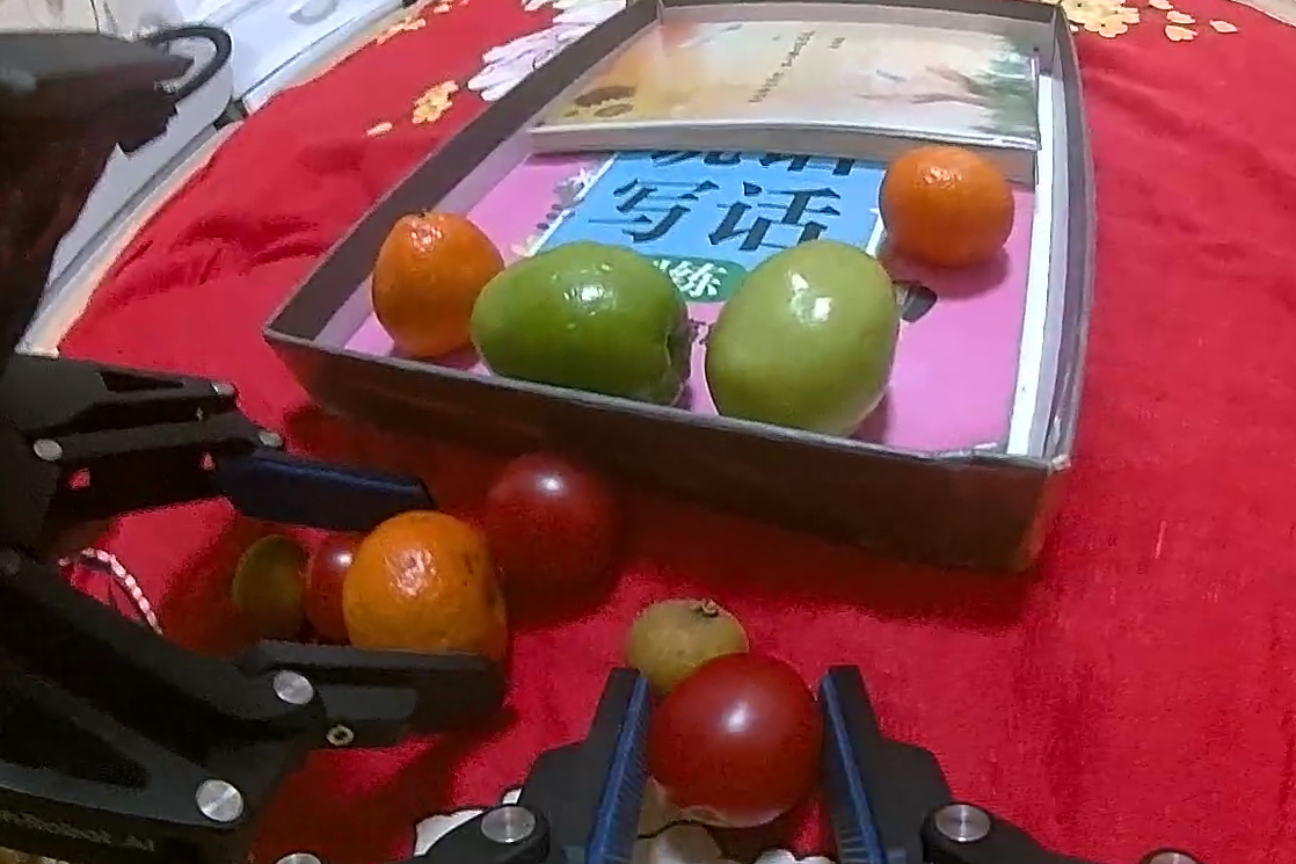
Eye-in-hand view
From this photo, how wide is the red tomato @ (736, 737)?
2.9 centimeters
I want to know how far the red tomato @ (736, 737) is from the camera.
10.6 centimeters
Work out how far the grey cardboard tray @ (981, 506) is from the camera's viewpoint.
12.7 centimeters
